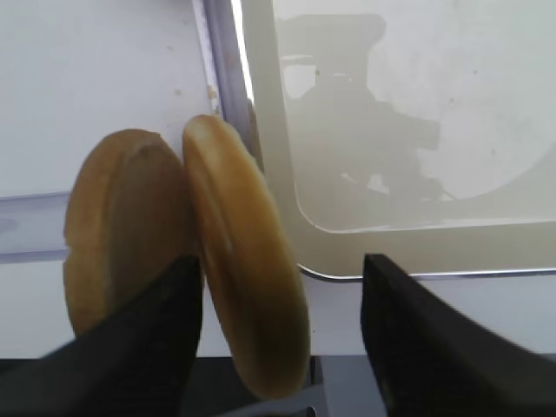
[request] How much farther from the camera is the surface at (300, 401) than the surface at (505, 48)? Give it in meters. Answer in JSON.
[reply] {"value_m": 0.24}
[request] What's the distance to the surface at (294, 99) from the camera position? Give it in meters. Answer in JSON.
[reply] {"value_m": 0.18}
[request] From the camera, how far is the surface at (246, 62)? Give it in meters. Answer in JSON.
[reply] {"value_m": 0.16}
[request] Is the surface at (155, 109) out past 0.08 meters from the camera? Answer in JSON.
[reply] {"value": true}
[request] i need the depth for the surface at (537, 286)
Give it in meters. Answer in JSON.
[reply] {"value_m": 0.20}
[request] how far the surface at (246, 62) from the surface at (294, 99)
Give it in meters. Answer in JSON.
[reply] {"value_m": 0.03}
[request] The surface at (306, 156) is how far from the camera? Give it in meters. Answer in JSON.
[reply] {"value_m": 0.19}
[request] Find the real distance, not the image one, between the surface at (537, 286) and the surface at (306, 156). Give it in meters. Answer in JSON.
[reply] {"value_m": 0.12}
